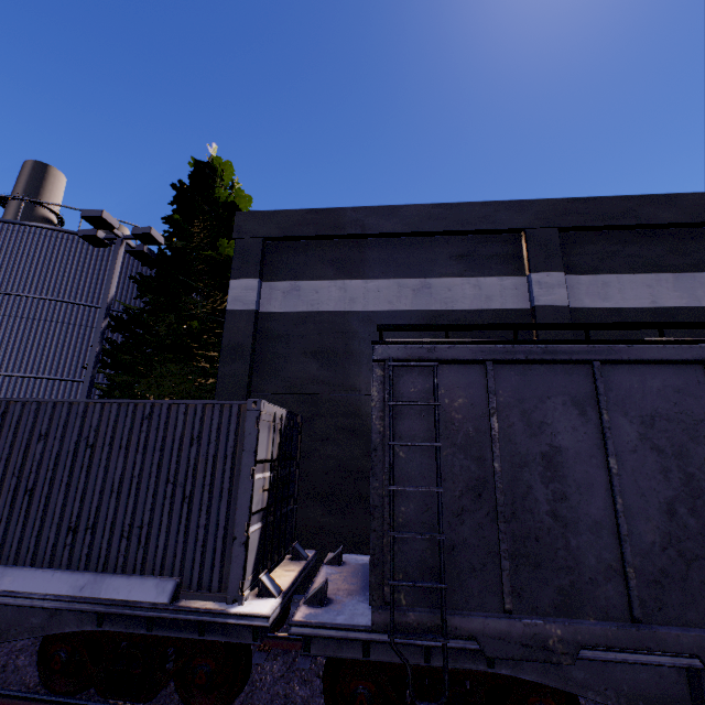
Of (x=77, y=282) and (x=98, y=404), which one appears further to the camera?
(x=77, y=282)

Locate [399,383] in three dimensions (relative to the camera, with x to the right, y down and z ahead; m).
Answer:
(0.63, 0.42, 4.76)

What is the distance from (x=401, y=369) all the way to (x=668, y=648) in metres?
4.07

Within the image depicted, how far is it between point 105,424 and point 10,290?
1280 centimetres

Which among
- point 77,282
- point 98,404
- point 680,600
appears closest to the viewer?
point 680,600

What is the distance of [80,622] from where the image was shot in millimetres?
4656

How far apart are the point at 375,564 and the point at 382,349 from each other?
8.69 ft

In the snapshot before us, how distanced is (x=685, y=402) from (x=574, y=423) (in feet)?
4.48

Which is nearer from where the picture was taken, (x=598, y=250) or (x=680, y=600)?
(x=680, y=600)

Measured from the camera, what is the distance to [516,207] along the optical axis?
1070 cm

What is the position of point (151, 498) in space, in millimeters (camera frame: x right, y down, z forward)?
(-2889, 2098, 5066)

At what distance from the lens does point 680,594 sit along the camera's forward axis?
3.85 m

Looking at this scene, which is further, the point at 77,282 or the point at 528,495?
the point at 77,282

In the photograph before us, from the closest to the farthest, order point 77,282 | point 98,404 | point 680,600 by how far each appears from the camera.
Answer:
point 680,600 → point 98,404 → point 77,282

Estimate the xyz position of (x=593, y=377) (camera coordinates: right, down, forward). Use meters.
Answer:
(3.10, 0.32, 4.54)

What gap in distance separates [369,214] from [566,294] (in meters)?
6.25

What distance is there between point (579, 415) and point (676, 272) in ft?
29.3

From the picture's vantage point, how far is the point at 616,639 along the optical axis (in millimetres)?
3777

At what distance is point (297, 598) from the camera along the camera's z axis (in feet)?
28.0

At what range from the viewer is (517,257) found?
1055 centimetres

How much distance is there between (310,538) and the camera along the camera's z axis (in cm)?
905

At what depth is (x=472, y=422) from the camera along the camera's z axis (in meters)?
4.54

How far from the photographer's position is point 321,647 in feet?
13.7
